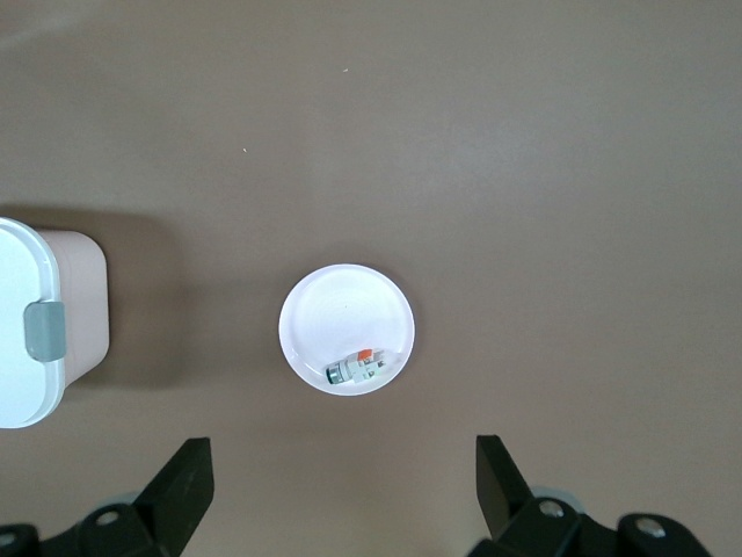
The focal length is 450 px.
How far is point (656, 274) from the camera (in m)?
0.601
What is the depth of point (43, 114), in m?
0.590
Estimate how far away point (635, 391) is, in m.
0.630
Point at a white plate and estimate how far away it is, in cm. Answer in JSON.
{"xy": [343, 310], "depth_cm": 61.1}
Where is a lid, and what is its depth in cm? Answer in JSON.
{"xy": [31, 310], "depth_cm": 46.7}
